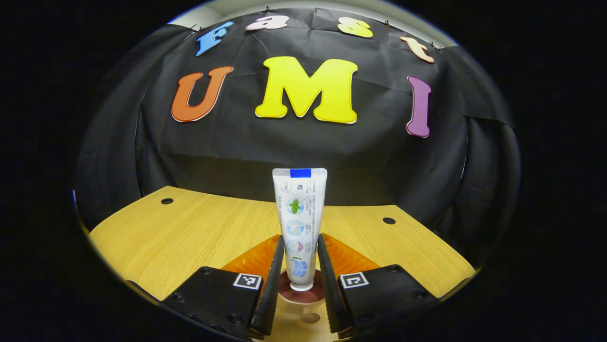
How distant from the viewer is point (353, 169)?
53.2cm

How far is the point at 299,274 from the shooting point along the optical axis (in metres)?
0.12

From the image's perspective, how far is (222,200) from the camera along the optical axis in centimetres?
49.1

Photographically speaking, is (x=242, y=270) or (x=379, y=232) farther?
(x=379, y=232)

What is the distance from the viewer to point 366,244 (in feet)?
1.08

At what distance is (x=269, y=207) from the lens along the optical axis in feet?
1.65

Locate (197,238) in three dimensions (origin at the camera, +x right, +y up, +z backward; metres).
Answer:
(-0.251, -0.172, -0.269)

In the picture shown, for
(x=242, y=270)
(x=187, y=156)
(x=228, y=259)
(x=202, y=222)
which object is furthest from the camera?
(x=187, y=156)

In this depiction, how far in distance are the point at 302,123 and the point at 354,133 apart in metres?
0.19

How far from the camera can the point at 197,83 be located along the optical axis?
0.42 meters

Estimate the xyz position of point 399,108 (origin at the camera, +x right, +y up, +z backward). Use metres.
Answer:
(0.382, 0.296, -0.454)

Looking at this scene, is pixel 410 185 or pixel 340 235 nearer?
pixel 340 235

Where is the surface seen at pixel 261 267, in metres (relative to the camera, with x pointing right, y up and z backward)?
(-0.027, -0.070, -0.081)

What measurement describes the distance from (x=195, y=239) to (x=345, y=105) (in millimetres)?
644

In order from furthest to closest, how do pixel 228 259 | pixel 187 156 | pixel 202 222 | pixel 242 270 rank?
pixel 187 156, pixel 202 222, pixel 228 259, pixel 242 270

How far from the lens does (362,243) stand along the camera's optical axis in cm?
33.5

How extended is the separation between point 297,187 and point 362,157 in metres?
0.48

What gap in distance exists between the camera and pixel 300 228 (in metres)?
0.11

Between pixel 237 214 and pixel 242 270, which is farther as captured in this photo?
pixel 237 214

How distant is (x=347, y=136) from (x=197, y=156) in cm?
57.5

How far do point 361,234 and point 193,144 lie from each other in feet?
2.24

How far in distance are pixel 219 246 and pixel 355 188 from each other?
49.6 centimetres

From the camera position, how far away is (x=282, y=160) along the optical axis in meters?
0.52
